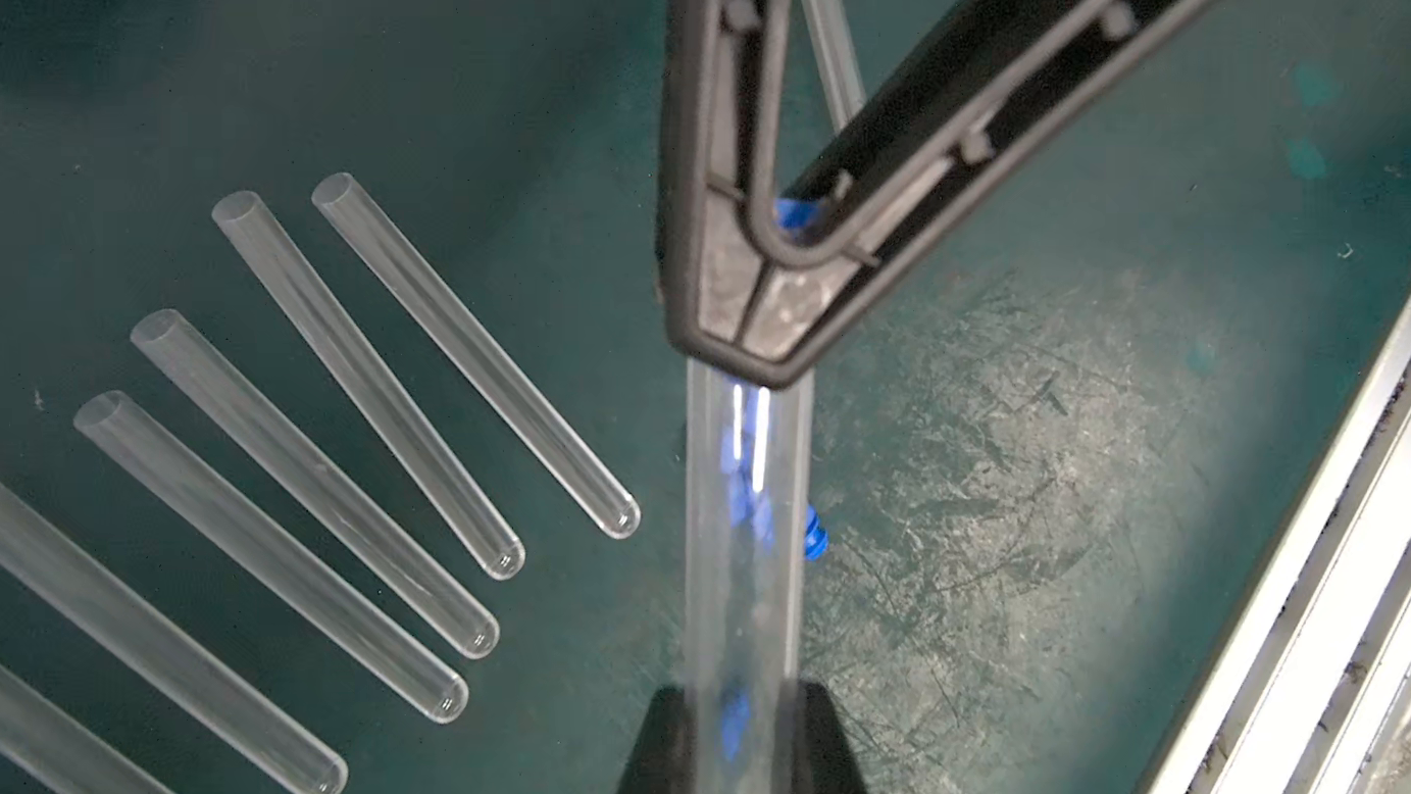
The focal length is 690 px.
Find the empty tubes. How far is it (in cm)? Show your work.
Pixel: (479, 354)
Edge pixels: (325, 180), (632, 532)
Apparent size = sqrt((632 - 325)^2 + (532 - 180)^2) = 467 px
Actual size: about 15.5 cm
Distance from the camera = focal length * actual size / apparent size = 690 * 15.5 / 467 = 22.9 cm
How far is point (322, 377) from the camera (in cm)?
23.0
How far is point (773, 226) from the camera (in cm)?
7.3
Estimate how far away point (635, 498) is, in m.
0.233
